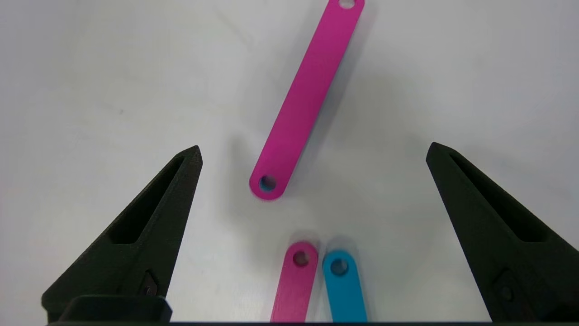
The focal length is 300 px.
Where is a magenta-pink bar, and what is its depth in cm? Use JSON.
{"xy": [294, 122], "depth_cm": 15.8}
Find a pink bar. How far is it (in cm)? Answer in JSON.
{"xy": [298, 275], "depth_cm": 15.6}
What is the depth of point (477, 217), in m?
0.091
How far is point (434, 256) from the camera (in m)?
0.161
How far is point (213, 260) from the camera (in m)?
0.164
